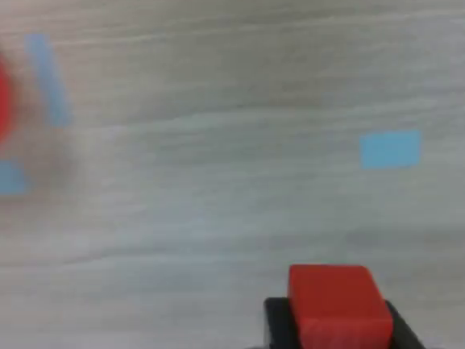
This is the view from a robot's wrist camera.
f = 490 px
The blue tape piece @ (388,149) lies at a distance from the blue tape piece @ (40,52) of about 16.9 centimetres.
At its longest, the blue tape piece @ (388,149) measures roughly 2.8 centimetres.
